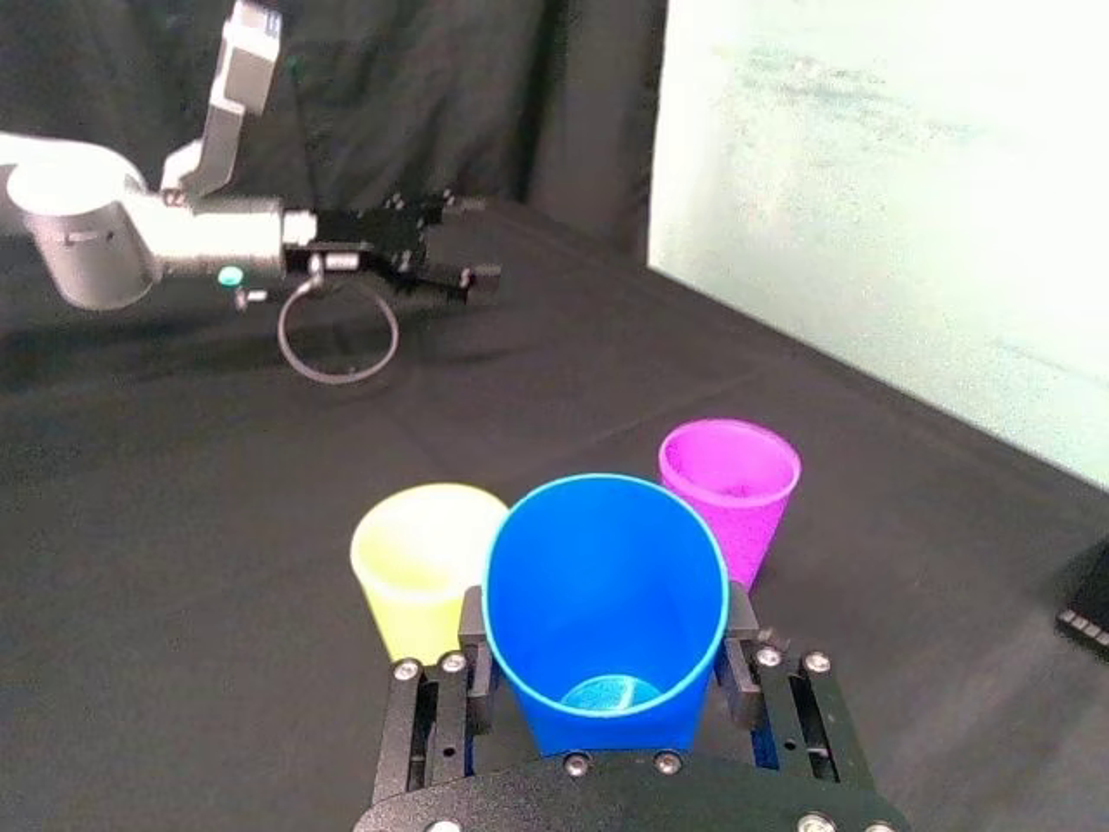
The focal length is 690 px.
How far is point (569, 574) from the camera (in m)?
0.193
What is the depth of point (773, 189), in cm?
92.0
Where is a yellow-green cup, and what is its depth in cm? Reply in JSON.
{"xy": [421, 545], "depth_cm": 29.3}
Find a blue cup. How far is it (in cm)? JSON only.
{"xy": [607, 579], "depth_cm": 19.6}
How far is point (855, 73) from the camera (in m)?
0.776
